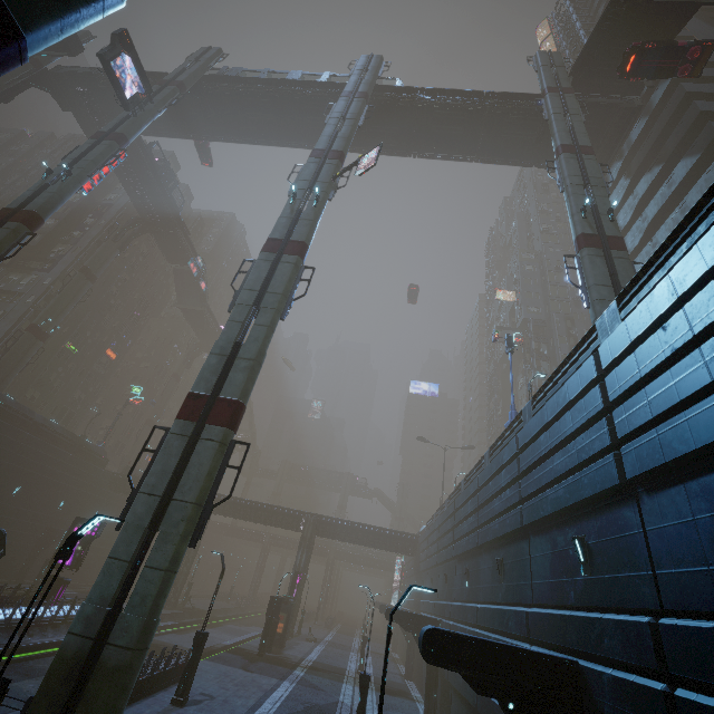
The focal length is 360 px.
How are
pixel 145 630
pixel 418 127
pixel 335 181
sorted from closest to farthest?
pixel 145 630, pixel 335 181, pixel 418 127

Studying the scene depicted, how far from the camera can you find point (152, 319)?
73.0m

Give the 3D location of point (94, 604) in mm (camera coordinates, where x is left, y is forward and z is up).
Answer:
(7152, 9719, -6727)

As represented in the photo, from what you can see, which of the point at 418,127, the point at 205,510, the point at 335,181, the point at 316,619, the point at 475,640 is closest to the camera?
the point at 475,640

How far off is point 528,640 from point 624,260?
16.2 metres

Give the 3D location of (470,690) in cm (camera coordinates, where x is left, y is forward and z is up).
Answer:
(-495, 1561, -1456)

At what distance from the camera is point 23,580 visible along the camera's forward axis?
36.0 m

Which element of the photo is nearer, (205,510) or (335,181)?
(205,510)

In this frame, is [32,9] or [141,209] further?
[141,209]

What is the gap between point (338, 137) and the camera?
78.0 feet

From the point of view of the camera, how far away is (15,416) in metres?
33.6

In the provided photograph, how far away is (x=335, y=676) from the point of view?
2623cm

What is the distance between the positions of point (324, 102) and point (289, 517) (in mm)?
43927

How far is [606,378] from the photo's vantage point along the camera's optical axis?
8.96 m

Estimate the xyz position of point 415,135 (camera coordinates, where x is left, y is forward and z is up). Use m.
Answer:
(-5.45, 33.22, 20.61)

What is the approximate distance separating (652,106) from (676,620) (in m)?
38.0

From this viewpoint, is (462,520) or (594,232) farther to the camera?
(462,520)

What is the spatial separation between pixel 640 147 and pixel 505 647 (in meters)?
37.4

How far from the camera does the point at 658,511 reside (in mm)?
6930

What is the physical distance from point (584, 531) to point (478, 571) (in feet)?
34.2

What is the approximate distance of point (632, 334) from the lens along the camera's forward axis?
8211 mm

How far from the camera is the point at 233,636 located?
39.1 metres

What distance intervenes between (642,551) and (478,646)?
434cm
